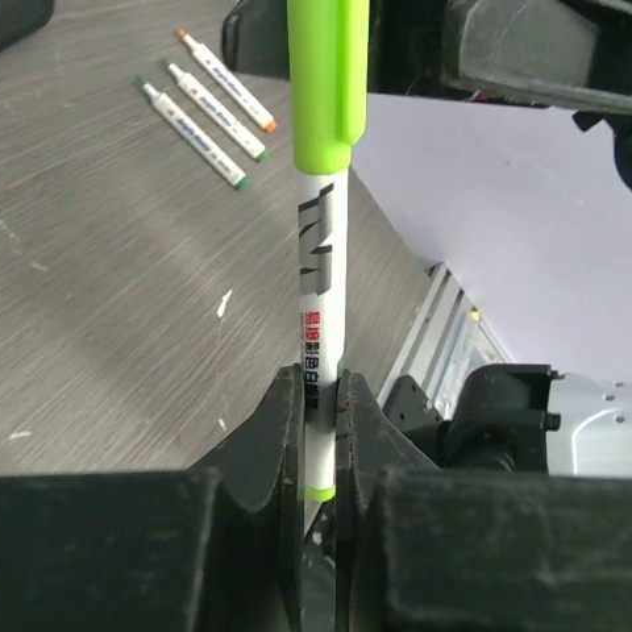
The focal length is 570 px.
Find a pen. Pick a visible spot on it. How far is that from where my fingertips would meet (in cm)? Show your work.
Where the fingertips would meet: pixel (318, 388), depth ≈ 14.9 cm
Pen: pixel (166, 108), depth ≈ 43.0 cm
Forward = object depth - fingertip depth = 43.0 - 14.9 = 28.1 cm
Right of the fingertips ≈ -12.0 cm
Down from the fingertips ≈ -17.8 cm
Distance = sqrt(forward^2 + right^2 + down^2) = sqrt(28.1^2 + (-12.0)^2 + (-17.8)^2) = 35.4 cm
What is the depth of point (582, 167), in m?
0.583
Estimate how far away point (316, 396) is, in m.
0.127
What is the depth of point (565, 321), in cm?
68.3
